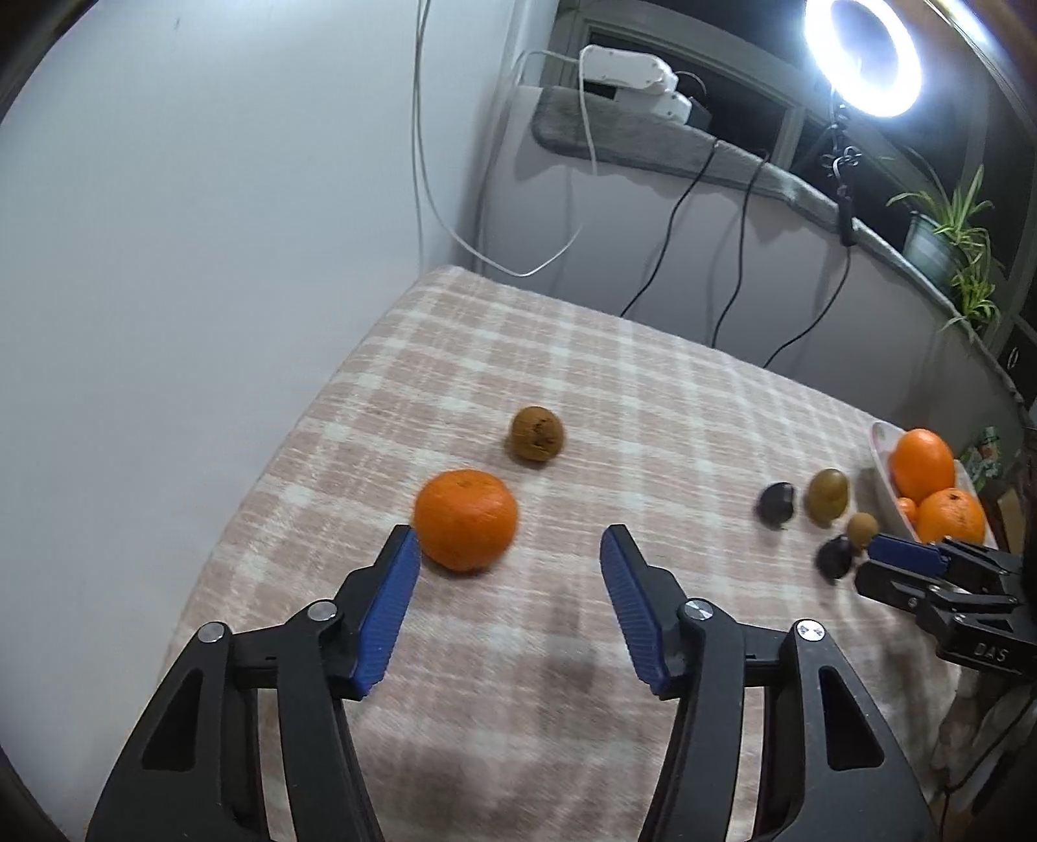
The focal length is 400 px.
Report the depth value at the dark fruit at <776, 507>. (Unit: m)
0.184 m from the camera.
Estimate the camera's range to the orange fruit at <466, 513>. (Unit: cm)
13.5 cm from the camera.
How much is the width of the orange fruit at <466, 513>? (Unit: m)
Approximately 0.038 m.
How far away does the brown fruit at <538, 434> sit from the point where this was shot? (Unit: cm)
That's 18.3 cm.
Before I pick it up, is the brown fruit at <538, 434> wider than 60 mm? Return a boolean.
False
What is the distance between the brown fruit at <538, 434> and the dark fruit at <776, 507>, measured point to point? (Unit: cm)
The distance is about 14.1 cm.
